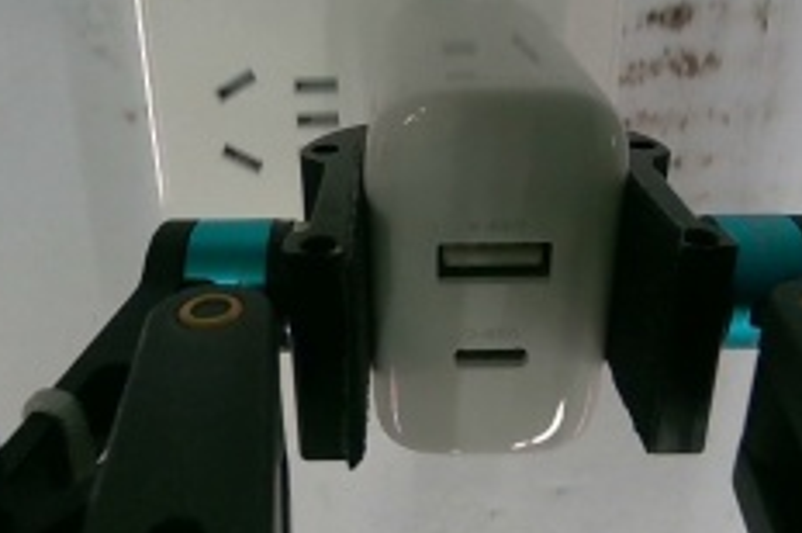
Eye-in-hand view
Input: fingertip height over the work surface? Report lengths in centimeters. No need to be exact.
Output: Approx. 6 cm.
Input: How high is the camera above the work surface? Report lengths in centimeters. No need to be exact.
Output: Approx. 16 cm.
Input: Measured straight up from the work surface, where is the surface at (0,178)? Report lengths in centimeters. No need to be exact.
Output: Approx. 0 cm.
